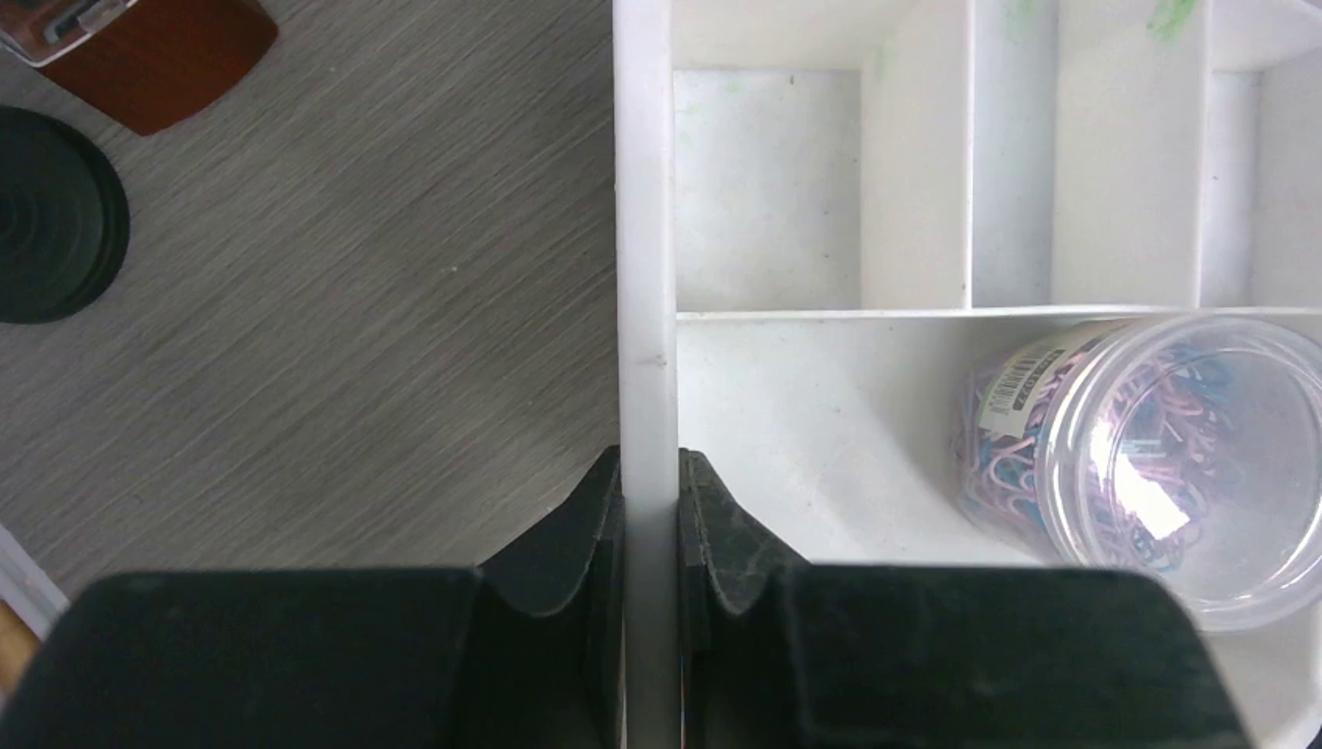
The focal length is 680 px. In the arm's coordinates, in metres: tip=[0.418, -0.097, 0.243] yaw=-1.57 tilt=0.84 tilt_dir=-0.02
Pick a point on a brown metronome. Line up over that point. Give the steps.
Brown metronome: at (148, 58)
Where the gripper would land: (644, 395)
Offset right in the image ≈ -0.230 m
Offset up in the image ≈ 0.161 m
Image right, in the arm's axes = (cos(yaw), sin(yaw)) = (cos(-1.57), sin(-1.57)) = (0.001, -1.000)
Image up, in the arm's axes = (-sin(yaw), cos(yaw)) = (1.000, 0.001)
Move = offset right * image right + offset up * image up = -0.230 * (0.001, -1.000) + 0.161 * (1.000, 0.001) = (0.161, 0.230) m
New position = tip + move = (0.418, -0.097) + (0.161, 0.230) = (0.579, 0.133) m
Distance to move = sqrt(0.161^2 + 0.230^2) = 0.281 m
Lined up before moving (within 0.02 m)? 0.281 >= 0.02, so no
